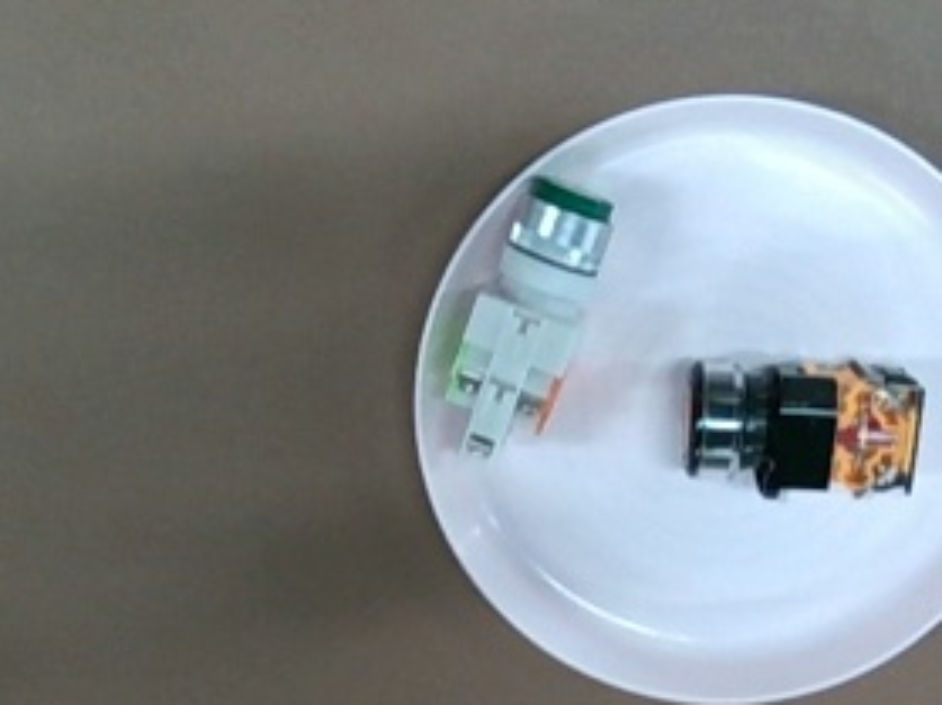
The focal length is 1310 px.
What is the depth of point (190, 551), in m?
0.42
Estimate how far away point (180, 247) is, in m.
0.39
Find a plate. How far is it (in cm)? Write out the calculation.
Position in the image: (781, 231)
Opposite edges: (727, 96), (727, 703)
Size in the image = 703 - 96 = 607 px
Real size ≈ 18.3 cm
Depth = focal length · real size / size in the image = 1310 · 18.3 / 607 = 39.5 cm
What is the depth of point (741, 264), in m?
0.39
